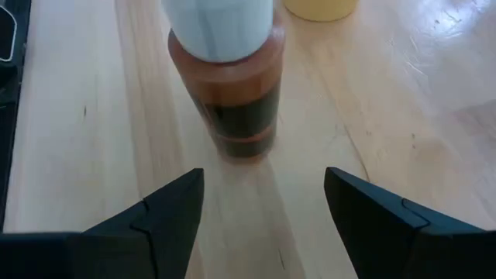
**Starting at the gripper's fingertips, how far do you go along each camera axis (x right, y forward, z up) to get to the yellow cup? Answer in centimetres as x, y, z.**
(3.8, 5.2, 10.0)

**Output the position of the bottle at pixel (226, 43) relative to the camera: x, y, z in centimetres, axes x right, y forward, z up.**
(-0.5, 5.6, 2.1)

